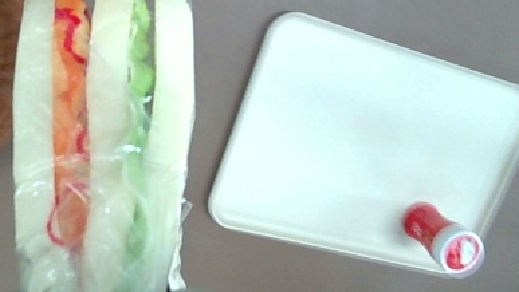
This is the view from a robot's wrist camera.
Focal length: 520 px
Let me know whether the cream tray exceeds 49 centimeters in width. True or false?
False.

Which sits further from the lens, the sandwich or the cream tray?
The cream tray.

